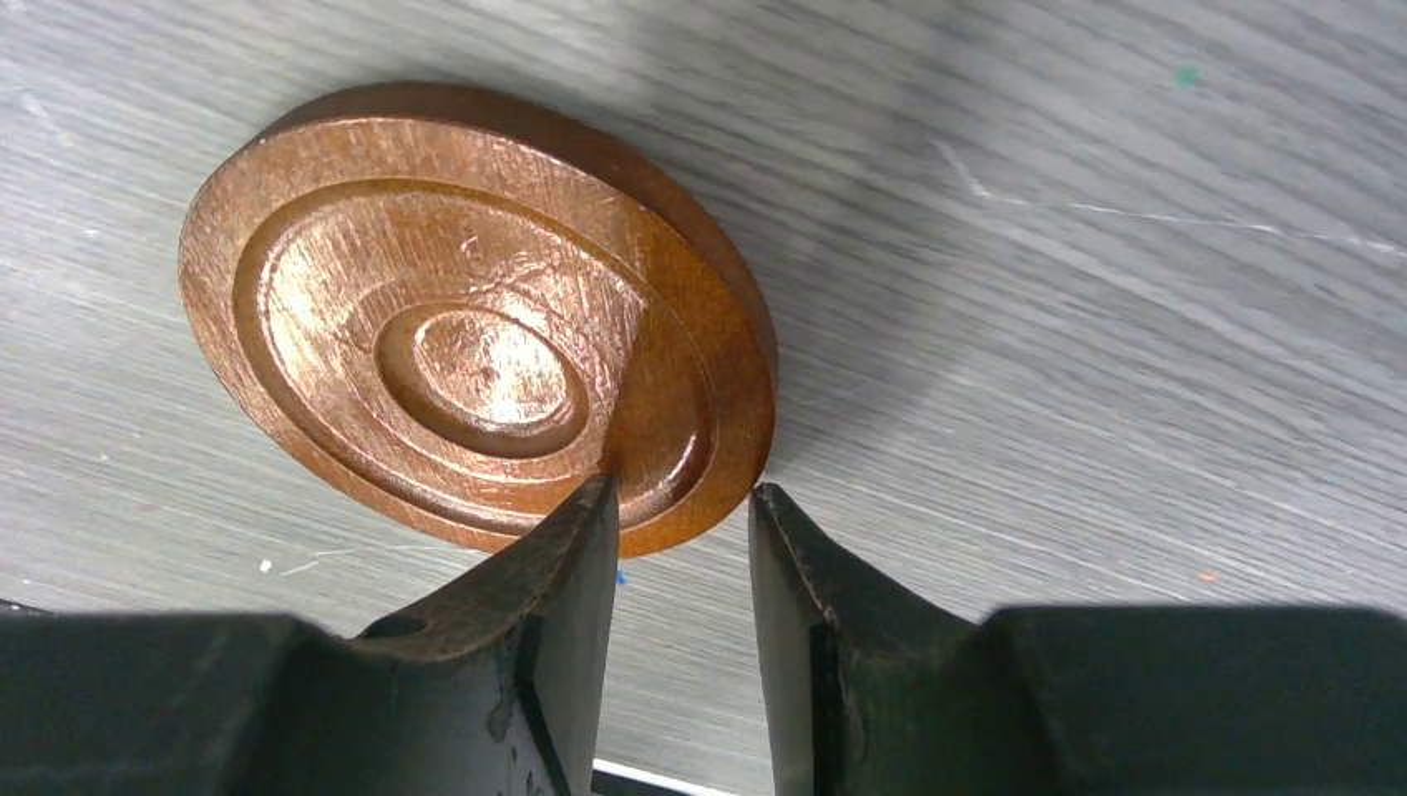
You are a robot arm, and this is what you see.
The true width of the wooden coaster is 103 millimeters.
